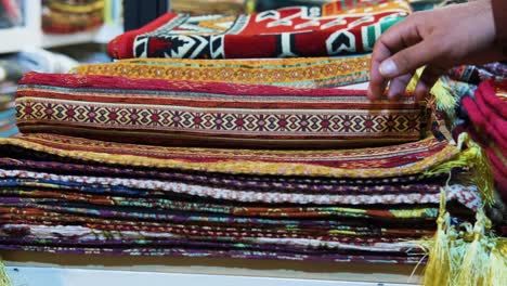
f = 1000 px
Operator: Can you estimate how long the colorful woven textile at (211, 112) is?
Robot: ~45cm
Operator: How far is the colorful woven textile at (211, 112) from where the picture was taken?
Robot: ~111cm
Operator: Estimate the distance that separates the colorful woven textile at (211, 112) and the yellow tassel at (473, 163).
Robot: ~29cm
